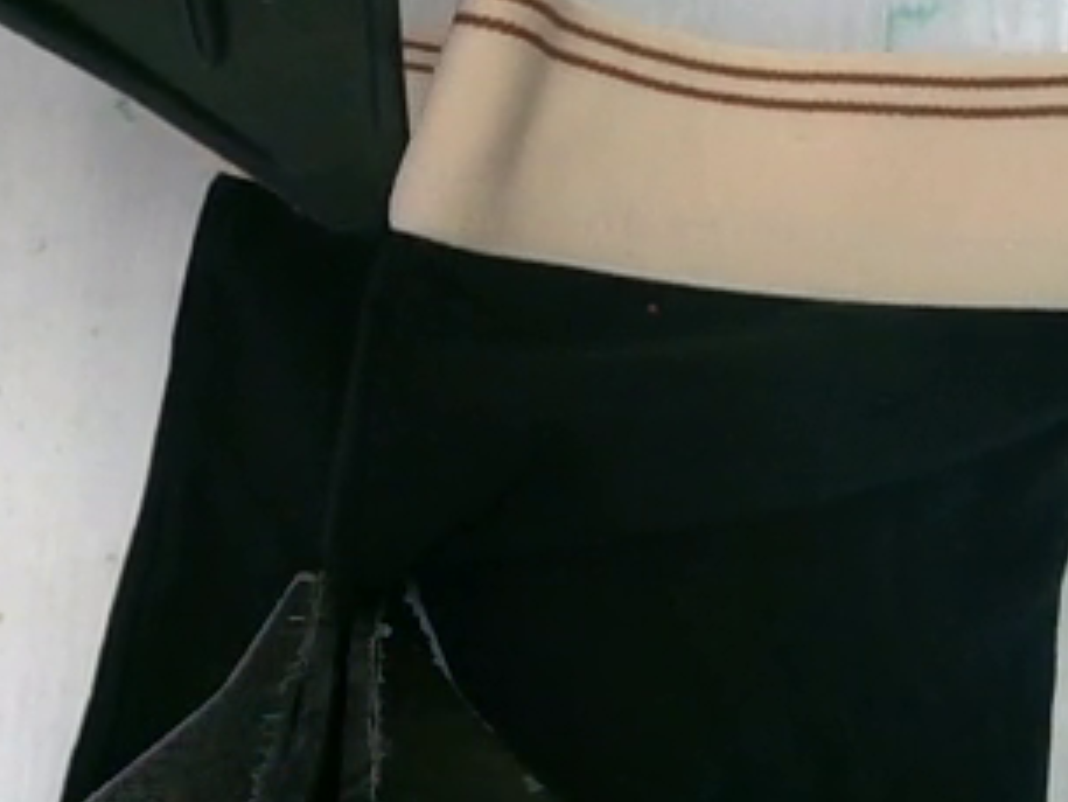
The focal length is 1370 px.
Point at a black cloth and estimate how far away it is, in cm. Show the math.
Location: (733, 551)
Endpoints: (150, 493), (1051, 625)
Size in the image = sqrt((1051 - 150)**2 + (625 - 493)**2) = 911 px
Actual size ~ 16.2 cm
Distance from the camera = focal length * actual size / size in the image = 1370 * 16.2 / 911 = 24.4 cm
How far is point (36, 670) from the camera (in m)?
0.27
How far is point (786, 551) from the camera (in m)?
0.23
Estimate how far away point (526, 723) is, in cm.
24.3
